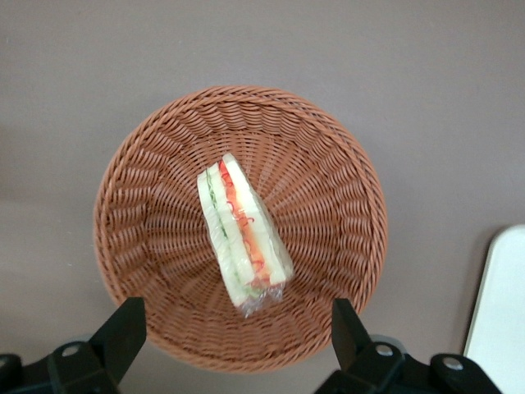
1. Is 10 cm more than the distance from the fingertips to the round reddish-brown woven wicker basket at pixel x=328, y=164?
Nope
